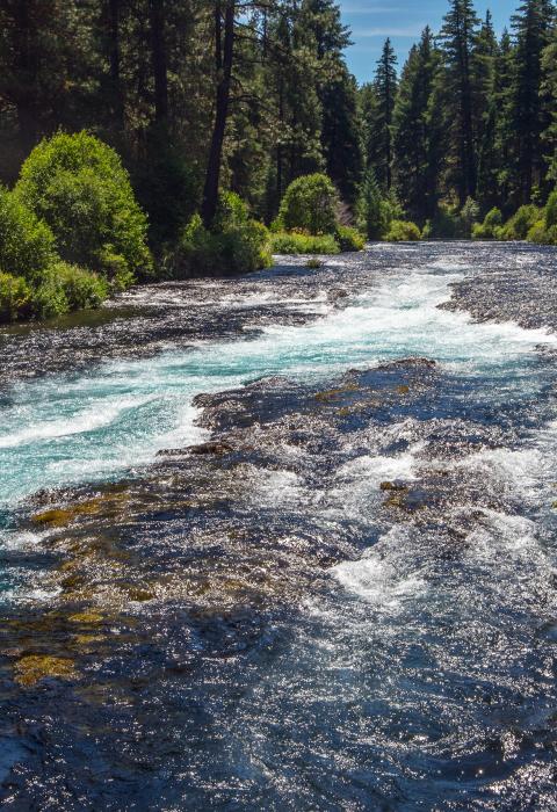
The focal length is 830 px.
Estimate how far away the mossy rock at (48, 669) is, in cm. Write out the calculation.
Opposite edges: (14, 674), (73, 662)
True size ≈ 35.9 cm
Size in the image = √((73 - 14)² + (674 - 662)²) = 60 px
Distance = focal length × true size / size in the image = 830 × 35.9 / 60 = 496.6 cm
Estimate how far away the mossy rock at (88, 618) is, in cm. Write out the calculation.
Opposite edges: (68, 617), (103, 618)
True size ≈ 23.0 cm
Size in the image = √((103 - 68)² + (618 - 617)²) = 35 px
Distance = focal length × true size / size in the image = 830 × 23.0 / 35 = 545.4 cm
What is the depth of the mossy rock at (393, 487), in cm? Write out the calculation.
Opposite edges: (379, 486), (407, 488)
True size ≈ 25.8 cm
Size in the image = √((407 - 379)² + (488 - 486)²) = 28 px
Distance = focal length × true size / size in the image = 830 × 25.8 / 28 = 764.8 cm
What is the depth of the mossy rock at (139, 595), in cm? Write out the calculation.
Opposite edges: (128, 593), (154, 596)
True size ≈ 18.5 cm
Size in the image = √((154 - 128)² + (596 - 593)²) = 26 px
Distance = focal length × true size / size in the image = 830 × 18.5 / 26 = 590.6 cm
